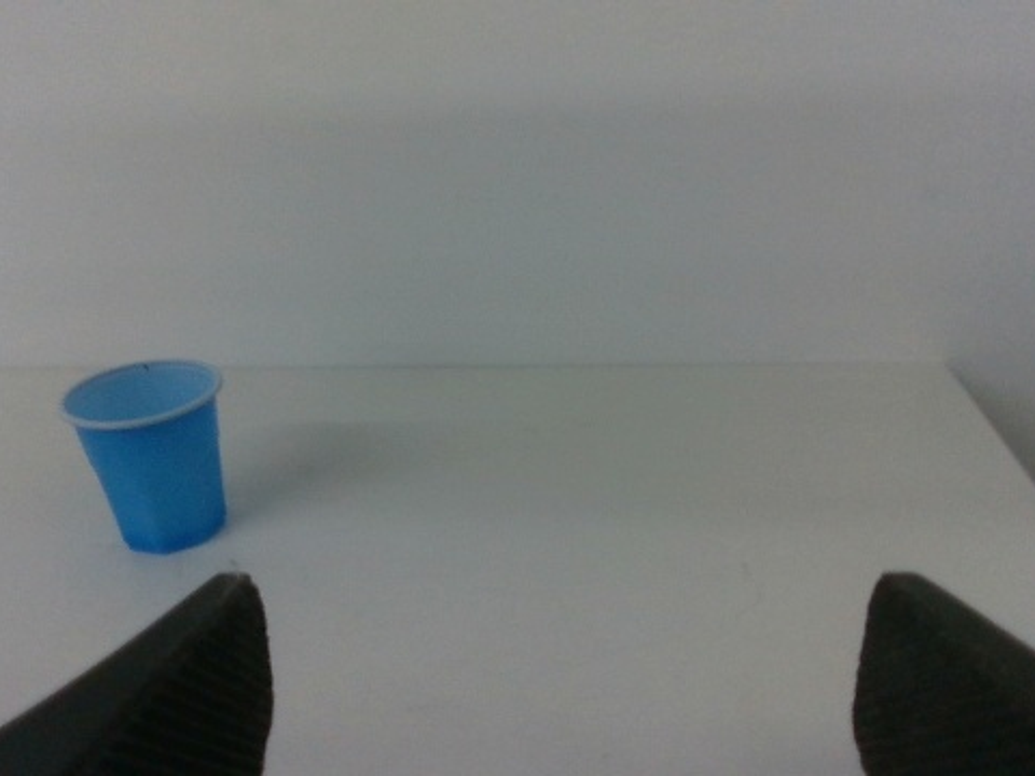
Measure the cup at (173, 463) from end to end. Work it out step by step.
Real size ≈ 9.5 cm
Endpoints: (127, 364), (209, 538)
Size in the image = √((209 - 127)² + (538 - 364)²) = 192 px
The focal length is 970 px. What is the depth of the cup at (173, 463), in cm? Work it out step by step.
Distance = focal length × real size / size in the image = 970 × 9.5 / 192 = 48.0 cm
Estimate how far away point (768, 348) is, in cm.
64.0
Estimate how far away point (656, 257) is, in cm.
61.9
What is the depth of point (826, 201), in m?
0.60
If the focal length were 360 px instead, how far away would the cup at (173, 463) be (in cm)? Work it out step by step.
Distance = focal length × real size / size in the image = 360 × 9.5 / 192 = 17.8 cm
